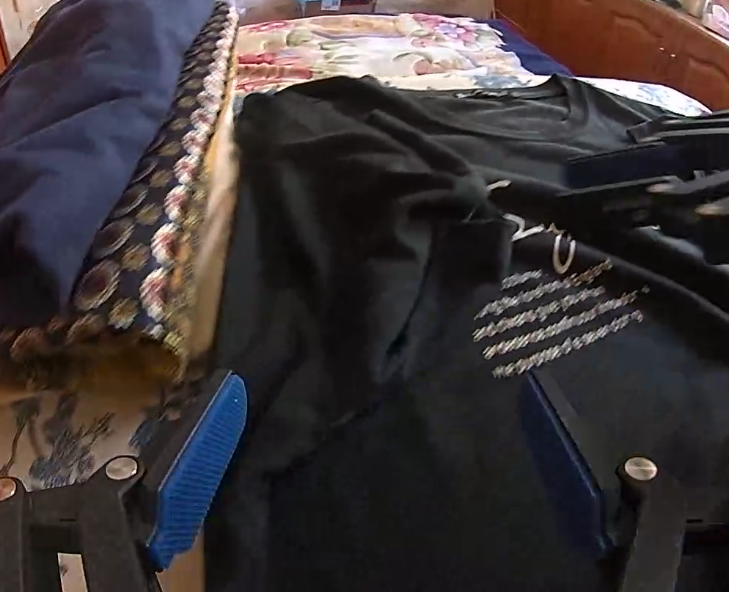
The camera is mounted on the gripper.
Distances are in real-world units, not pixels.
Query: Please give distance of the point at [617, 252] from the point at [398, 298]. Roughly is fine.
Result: 0.13 m
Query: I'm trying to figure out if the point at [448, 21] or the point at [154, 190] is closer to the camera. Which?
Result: the point at [154, 190]
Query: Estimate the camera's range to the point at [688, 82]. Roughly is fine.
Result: 1.06 m
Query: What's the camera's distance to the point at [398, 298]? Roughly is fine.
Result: 0.18 m
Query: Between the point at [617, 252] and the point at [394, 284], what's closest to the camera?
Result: the point at [394, 284]
